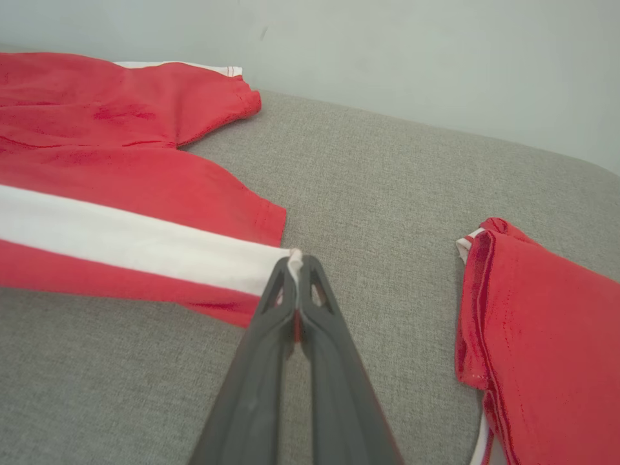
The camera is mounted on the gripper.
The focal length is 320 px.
Looking at the surface at <462, 113> and the surface at <418, 202>, the one further back is the surface at <462, 113>.
In camera coordinates, the surface at <371, 139> has a depth of 11.5 in.
distance from the surface at <381, 284> to the surface at <418, 202> is roughly 3.3 in
